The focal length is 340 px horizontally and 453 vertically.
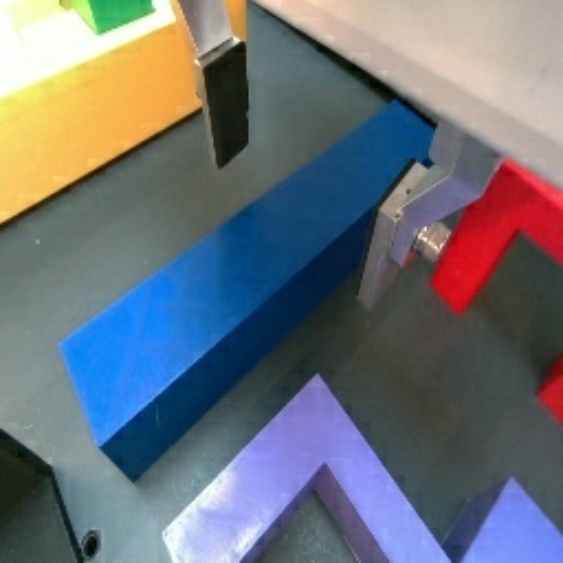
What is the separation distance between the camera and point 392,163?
0.588ft

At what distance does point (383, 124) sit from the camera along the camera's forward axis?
0.195m

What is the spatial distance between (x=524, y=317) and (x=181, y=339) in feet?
0.584

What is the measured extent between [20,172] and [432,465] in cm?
23.9

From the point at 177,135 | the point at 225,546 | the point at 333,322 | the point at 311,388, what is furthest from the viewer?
the point at 177,135

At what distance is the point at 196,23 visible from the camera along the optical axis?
145 millimetres

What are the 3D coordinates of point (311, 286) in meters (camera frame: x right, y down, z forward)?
(0.017, 0.002, 0.163)

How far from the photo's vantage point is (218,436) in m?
0.150

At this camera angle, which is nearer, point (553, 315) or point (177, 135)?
point (553, 315)

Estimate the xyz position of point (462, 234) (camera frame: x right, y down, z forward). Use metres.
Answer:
(0.089, -0.017, 0.162)

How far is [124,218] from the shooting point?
0.674ft

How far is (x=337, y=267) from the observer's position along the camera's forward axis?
0.569 feet

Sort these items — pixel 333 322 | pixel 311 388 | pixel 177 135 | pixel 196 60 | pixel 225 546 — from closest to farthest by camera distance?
pixel 225 546 < pixel 311 388 < pixel 196 60 < pixel 333 322 < pixel 177 135

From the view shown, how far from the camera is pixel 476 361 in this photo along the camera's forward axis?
17.0 cm

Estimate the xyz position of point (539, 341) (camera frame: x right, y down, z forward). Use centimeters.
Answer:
(13.8, 2.4, 17.7)

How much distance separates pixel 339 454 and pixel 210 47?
0.139 metres

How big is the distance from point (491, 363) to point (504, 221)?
0.058 meters

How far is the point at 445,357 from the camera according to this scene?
17.1cm

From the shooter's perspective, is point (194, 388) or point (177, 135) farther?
point (177, 135)

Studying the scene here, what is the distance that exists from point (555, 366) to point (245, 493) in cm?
15.7

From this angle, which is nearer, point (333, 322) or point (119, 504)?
point (119, 504)

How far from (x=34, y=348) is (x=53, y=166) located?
84 millimetres

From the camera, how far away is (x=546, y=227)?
131mm
